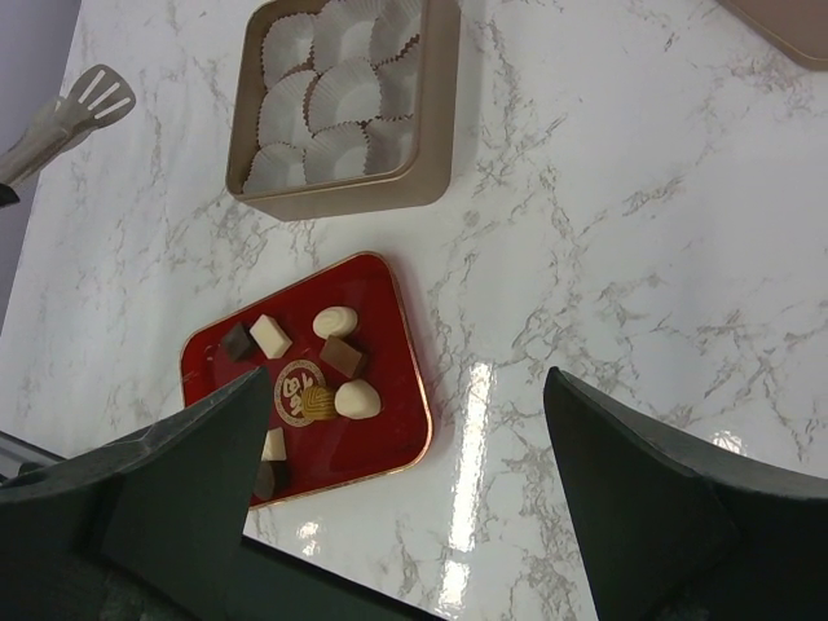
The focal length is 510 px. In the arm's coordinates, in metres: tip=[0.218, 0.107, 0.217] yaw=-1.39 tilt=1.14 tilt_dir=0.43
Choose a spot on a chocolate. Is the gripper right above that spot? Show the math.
Chocolate: pixel (335, 320)
Where the gripper would land: (558, 402)
Error right in the picture ≈ -0.166 m
Error up in the picture ≈ 0.068 m
Picture right, in the arm's axes = (cos(yaw), sin(yaw)) = (cos(-1.39), sin(-1.39)) = (0.180, -0.984)
Picture up, in the arm's axes = (-sin(yaw), cos(yaw)) = (0.984, 0.180)
Move = error right × picture right + error up × picture up = -0.166 × (0.180, -0.984) + 0.068 × (0.984, 0.180) = (0.037, 0.176) m
Goal = tip + move = (0.218, 0.107) + (0.037, 0.176) = (0.255, 0.283) m
Distance to move = √(0.037² + 0.176²) = 0.180 m
Lined up (within 0.02 m)? 0.180 ≥ 0.02, so no
